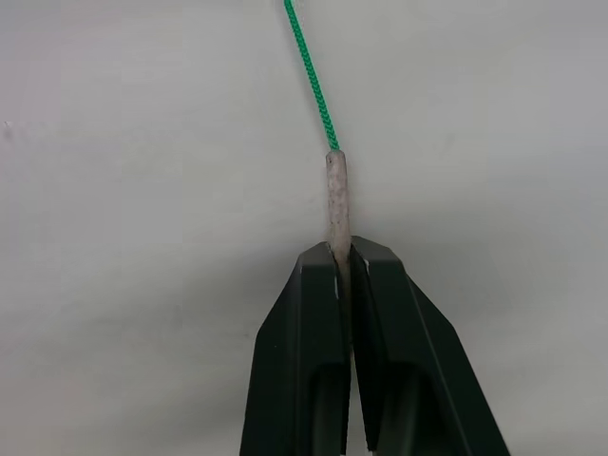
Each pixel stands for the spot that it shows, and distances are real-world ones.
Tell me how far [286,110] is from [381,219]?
3.9cm

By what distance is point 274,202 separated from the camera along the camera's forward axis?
9.9 centimetres

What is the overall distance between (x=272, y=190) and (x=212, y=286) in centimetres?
3.0

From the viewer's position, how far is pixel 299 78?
3.99 inches

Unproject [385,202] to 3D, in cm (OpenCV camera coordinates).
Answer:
(2.2, -0.6, 10.1)

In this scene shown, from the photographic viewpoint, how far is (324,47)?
4.01 inches

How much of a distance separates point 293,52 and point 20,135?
7.6 centimetres

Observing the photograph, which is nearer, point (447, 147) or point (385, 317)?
point (385, 317)

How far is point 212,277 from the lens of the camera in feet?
0.320

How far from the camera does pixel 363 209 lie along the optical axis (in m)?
0.100

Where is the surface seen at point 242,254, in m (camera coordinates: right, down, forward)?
(-0.016, 0.008, 0.098)

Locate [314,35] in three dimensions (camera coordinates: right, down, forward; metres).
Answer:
(0.003, -0.052, 0.102)

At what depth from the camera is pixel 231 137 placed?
9.9 cm

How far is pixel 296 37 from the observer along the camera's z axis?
10.2 cm

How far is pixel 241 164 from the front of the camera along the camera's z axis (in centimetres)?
9.9

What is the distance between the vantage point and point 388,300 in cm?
6.8

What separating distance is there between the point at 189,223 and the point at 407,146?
63mm

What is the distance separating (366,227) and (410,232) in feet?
0.042

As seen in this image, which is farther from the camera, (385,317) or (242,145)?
(242,145)

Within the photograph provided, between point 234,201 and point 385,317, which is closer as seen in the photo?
point 385,317
